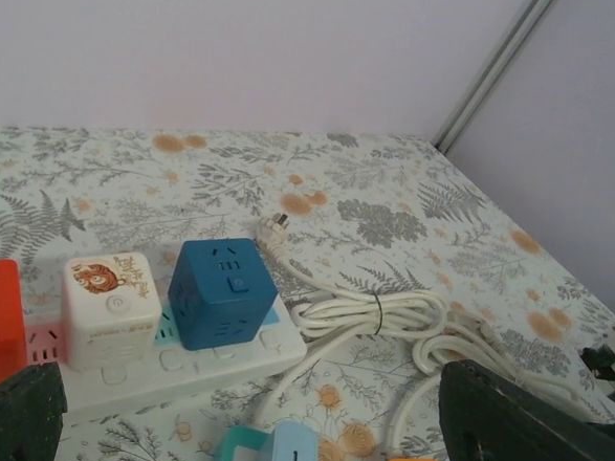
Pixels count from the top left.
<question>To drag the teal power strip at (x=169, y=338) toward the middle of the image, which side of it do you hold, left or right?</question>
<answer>right</answer>
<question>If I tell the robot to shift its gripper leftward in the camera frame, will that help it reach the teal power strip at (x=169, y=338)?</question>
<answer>yes</answer>
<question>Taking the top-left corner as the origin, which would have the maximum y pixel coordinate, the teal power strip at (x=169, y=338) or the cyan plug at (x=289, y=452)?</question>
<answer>the cyan plug</answer>
